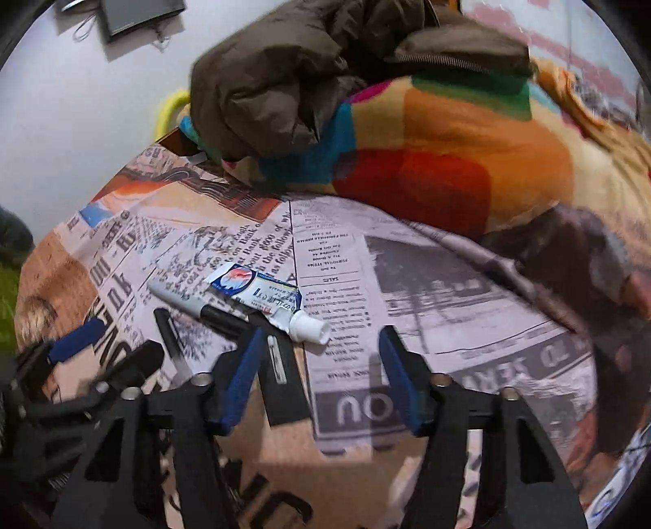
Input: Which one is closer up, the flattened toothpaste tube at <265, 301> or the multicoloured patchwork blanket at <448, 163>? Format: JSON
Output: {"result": "flattened toothpaste tube"}
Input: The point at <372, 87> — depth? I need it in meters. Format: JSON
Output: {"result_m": 0.220}
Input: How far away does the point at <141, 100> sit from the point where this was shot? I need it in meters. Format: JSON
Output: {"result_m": 0.723}
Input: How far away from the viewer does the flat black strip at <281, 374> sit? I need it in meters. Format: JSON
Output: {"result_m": 0.136}
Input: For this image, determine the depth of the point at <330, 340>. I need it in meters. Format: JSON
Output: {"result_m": 0.146}
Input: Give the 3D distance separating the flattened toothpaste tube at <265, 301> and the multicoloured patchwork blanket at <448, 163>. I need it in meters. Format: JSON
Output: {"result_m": 0.201}
